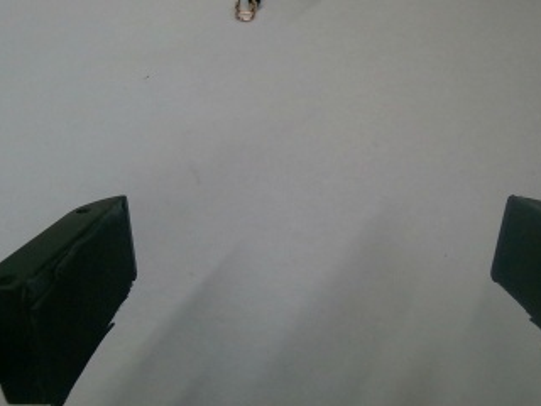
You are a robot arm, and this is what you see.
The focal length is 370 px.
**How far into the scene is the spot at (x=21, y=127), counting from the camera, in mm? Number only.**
164

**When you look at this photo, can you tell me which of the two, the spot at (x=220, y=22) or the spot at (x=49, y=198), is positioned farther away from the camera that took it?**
spot at (x=220, y=22)

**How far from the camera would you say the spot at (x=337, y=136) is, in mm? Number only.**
163

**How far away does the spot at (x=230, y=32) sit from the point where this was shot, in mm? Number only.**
203

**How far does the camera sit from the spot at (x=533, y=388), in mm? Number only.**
111

